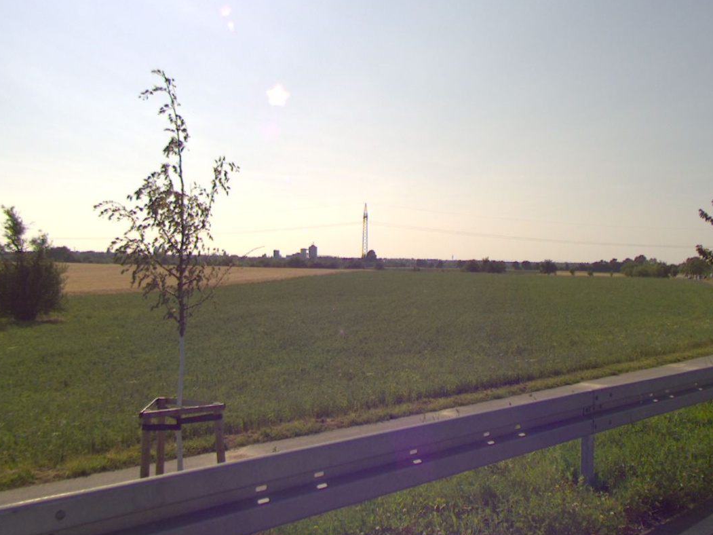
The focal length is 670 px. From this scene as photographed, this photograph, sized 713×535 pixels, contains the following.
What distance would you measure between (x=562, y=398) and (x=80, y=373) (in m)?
15.1

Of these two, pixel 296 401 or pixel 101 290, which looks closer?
pixel 296 401

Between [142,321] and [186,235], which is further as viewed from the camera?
[142,321]

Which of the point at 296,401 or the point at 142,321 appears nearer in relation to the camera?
the point at 296,401

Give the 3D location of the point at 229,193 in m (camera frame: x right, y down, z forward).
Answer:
(-1.16, -0.65, 6.10)

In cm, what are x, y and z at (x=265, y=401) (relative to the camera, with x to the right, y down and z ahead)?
(-236, 332, 1719)

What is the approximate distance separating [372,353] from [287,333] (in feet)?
24.7

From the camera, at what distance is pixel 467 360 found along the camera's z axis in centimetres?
2648

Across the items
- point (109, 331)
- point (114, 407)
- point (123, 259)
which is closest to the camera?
point (123, 259)

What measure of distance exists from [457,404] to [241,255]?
1434 cm

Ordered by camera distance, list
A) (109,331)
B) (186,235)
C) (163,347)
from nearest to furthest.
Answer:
(186,235) < (163,347) < (109,331)

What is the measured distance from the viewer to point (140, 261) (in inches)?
256

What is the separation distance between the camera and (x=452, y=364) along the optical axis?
24.6m

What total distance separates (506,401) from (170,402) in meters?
9.71

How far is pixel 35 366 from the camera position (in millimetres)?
22478

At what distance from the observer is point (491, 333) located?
117 ft

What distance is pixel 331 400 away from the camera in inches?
709

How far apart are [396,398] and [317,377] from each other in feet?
10.2

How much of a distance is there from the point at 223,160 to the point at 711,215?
13.9 m

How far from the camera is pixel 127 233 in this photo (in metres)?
6.05

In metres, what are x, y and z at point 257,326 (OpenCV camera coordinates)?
(-5.35, 3.04, 35.84)

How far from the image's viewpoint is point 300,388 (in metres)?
19.3

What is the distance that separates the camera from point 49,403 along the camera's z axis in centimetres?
1612
